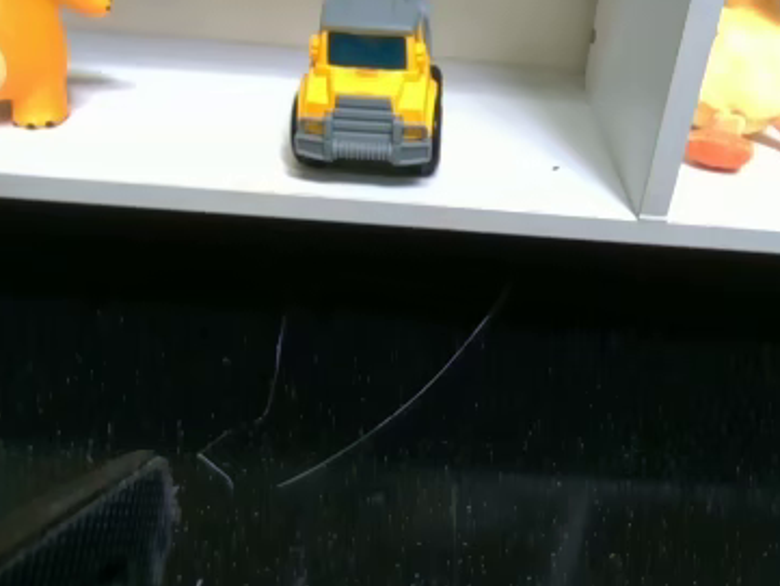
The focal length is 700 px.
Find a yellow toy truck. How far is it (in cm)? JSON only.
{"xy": [368, 102], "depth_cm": 28.2}
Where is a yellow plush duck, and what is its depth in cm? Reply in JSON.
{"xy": [752, 76], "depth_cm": 33.8}
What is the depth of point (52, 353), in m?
0.34
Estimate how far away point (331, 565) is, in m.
0.26
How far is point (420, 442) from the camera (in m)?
0.31
